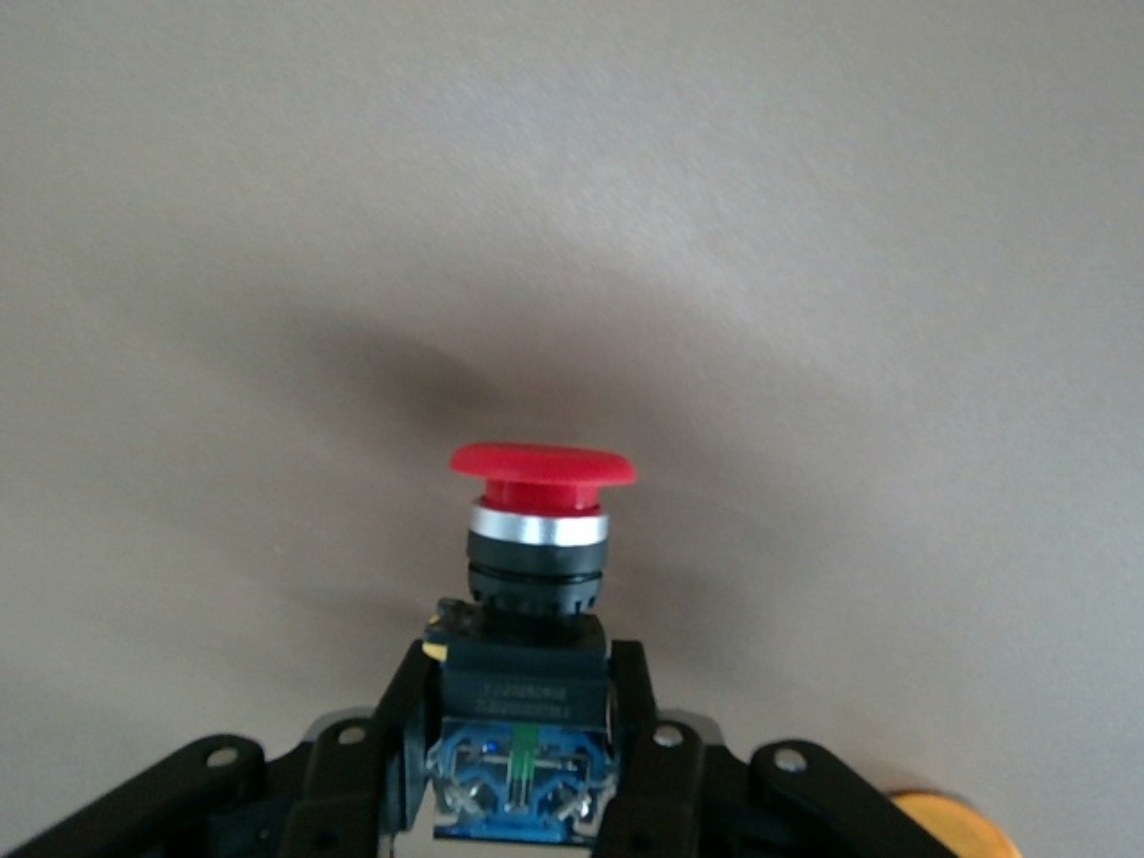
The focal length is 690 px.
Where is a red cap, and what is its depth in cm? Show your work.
Pixel: (533, 478)
Edge pixels: (540, 513), (545, 445)
Size in the image = √((545 - 540)² + (513 - 445)²) = 68 px
Actual size ≈ 1.4 cm
Distance from the camera = focal length × actual size / size in the image = 690 × 1.4 / 68 = 14.2 cm
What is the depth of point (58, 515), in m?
0.19
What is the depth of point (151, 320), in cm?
17.8
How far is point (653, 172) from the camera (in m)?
0.17
